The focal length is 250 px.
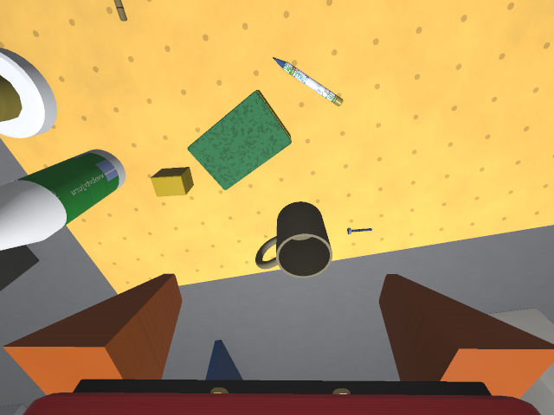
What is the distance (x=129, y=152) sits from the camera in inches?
12.06

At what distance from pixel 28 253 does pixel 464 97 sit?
173.1 cm

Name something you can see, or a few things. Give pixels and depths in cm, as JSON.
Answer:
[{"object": "block", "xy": [172, 181], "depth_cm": 28.9}, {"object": "bolt", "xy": [357, 230], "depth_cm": 35.0}, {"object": "bottle", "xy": [55, 196], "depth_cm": 22.3}, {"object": "pen", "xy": [309, 81], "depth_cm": 25.8}, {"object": "mug", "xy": [301, 249], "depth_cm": 34.3}, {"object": "sponge", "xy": [241, 141], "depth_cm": 26.6}]

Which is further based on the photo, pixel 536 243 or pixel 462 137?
pixel 536 243

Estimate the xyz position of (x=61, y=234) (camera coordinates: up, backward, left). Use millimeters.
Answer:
(-129, -1166, 1020)

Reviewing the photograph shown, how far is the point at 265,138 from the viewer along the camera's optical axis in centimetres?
26.4

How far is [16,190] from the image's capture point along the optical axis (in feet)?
0.663

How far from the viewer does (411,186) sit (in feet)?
1.059

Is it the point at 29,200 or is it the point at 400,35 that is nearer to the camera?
the point at 29,200

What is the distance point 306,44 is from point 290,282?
3.883ft

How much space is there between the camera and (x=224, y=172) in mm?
283

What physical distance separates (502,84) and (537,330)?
5.442 feet

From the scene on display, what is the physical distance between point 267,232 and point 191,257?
0.426ft

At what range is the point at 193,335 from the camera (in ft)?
4.972

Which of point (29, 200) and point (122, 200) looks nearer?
point (29, 200)

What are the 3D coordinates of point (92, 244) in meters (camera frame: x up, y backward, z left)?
(-0.056, -0.376, 0.282)

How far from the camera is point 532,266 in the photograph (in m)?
1.219

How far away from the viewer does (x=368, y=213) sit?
343mm
